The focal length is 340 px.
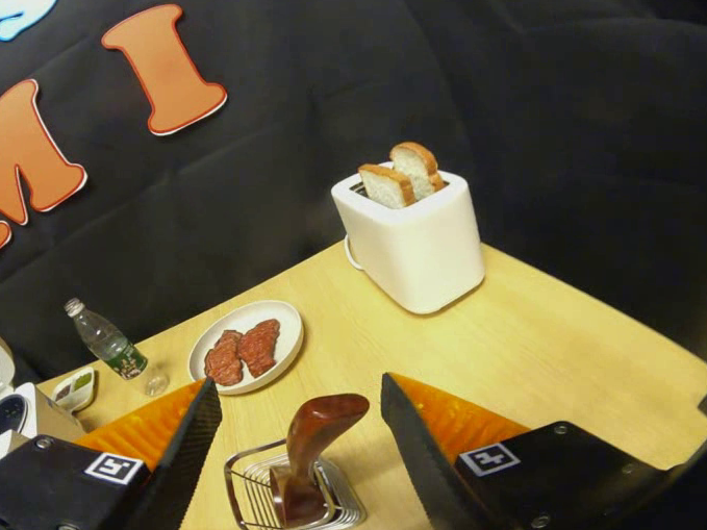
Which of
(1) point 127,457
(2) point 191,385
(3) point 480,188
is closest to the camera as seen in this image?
(1) point 127,457

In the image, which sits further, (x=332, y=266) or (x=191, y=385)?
(x=332, y=266)

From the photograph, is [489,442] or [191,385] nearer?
[489,442]

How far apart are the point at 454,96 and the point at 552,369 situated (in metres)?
0.652

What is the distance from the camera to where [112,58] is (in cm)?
38.0

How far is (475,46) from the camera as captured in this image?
1.676 feet

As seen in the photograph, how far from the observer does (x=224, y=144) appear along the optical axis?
555 mm

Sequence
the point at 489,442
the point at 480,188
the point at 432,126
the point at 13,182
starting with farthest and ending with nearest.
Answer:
1. the point at 480,188
2. the point at 432,126
3. the point at 13,182
4. the point at 489,442

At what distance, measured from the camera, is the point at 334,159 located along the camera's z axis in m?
0.654

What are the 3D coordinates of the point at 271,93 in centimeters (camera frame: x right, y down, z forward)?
(-14.5, -36.9, 54.3)

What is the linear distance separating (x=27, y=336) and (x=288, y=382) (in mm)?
755

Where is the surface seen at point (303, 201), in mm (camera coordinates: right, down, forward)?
(-101, -147, 669)

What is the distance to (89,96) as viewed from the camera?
1.295 ft

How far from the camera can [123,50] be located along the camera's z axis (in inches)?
15.00

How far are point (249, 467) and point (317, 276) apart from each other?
40.0cm

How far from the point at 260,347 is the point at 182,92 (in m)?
0.526

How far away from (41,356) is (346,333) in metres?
0.844

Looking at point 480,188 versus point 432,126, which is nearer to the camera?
point 432,126

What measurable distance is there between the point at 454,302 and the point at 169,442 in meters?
0.389

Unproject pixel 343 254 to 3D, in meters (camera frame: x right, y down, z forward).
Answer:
(-0.020, -0.023, 0.654)

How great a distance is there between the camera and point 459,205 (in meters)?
0.344

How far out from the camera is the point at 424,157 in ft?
1.141

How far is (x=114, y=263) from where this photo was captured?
565 mm
